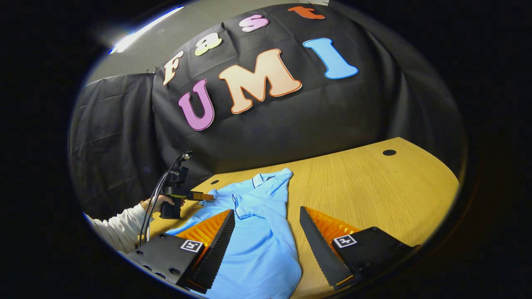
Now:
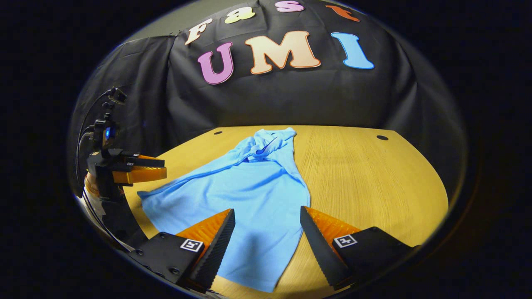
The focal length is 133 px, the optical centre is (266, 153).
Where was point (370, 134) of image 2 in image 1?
[373, 151]
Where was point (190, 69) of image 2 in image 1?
[174, 115]
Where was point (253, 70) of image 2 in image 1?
[234, 109]
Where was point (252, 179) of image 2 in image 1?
[245, 241]
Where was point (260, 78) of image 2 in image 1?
[243, 117]
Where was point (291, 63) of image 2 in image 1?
[271, 92]
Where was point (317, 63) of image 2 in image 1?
[298, 85]
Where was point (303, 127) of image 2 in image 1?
[301, 163]
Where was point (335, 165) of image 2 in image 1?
[336, 213]
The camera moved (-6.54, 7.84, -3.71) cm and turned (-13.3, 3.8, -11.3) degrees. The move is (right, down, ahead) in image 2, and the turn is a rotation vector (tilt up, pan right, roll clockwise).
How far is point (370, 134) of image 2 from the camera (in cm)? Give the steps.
Same point in image 1: (373, 151)
Lens distortion: too large to triangulate
Depth ≈ 45.2 cm
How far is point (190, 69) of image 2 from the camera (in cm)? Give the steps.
Same point in image 1: (174, 115)
Lens distortion: too large to triangulate
Depth ≈ 64.9 cm
